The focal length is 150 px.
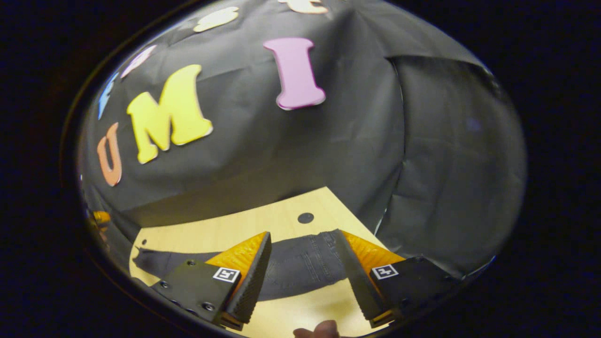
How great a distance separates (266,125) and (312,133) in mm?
151

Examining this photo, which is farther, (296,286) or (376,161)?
(376,161)

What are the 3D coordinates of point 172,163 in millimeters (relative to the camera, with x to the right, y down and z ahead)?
(-452, -38, 382)

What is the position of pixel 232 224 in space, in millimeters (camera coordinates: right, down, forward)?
(-260, 219, 494)

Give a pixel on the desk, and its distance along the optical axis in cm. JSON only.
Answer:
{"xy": [244, 222], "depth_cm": 49.4}

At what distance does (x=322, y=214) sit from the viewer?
1.551ft

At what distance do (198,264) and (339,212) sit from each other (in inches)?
17.75

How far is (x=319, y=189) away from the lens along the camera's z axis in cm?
60.7

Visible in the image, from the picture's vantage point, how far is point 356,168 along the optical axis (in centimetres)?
57.8

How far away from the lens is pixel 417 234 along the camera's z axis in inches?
24.40

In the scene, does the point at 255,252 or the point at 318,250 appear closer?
the point at 255,252

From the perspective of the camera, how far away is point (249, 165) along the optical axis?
1.531 feet

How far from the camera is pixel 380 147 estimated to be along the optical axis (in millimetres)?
549

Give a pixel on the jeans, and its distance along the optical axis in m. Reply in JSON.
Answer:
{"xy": [301, 267], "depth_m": 0.292}

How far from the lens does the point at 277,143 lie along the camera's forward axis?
46.2 centimetres

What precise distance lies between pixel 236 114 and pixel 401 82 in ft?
2.157

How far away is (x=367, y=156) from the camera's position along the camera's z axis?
1.838 feet

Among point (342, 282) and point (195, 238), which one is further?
point (195, 238)

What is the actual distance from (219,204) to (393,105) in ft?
2.718
